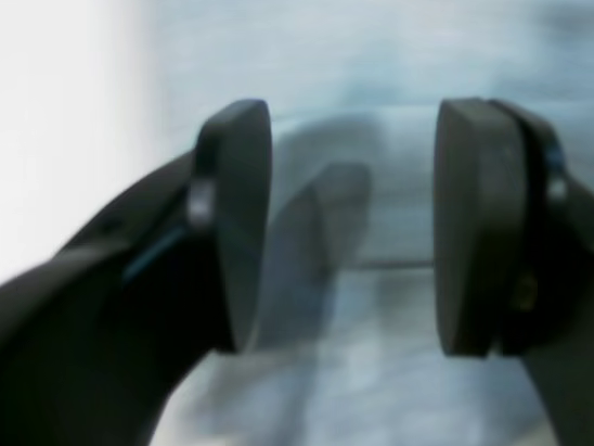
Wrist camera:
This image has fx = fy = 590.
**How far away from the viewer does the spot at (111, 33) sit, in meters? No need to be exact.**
0.17 m.

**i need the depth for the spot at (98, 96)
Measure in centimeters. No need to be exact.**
18 cm.

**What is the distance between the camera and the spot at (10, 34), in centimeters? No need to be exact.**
17 cm.

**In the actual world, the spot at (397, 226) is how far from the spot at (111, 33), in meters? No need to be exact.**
0.10 m.

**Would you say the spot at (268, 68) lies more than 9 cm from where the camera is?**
Yep.

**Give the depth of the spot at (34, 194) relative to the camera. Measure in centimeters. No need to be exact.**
17 cm.

